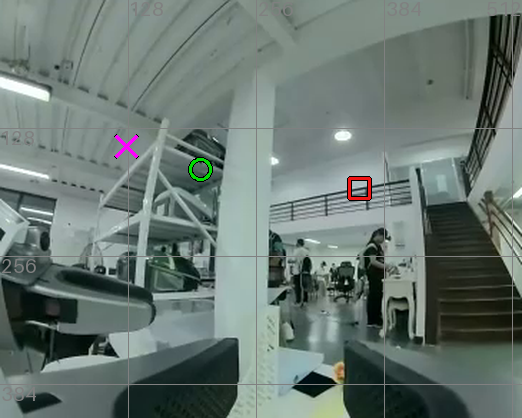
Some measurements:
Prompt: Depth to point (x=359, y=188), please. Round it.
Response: 22ft

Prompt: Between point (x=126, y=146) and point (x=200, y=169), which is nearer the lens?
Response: point (x=200, y=169)

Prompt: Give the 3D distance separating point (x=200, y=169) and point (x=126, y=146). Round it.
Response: 8ft

